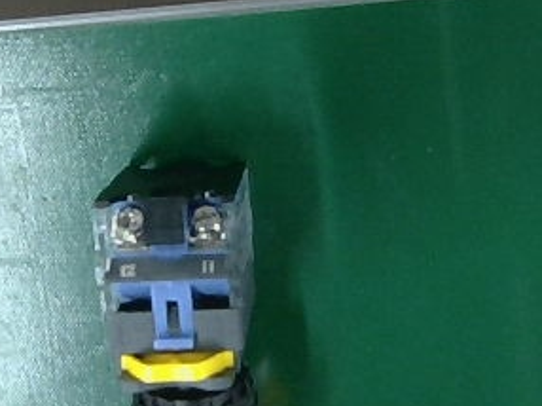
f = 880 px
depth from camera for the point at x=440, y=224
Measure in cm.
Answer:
Its depth is about 21.4 cm.
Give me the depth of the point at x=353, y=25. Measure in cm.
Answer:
About 20.2 cm.
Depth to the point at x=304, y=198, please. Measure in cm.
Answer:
21.4 cm, roughly.
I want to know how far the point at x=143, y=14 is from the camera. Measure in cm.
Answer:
Close to 20.5 cm.
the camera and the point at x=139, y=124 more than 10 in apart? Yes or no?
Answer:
No
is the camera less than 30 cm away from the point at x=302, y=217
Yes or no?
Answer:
Yes
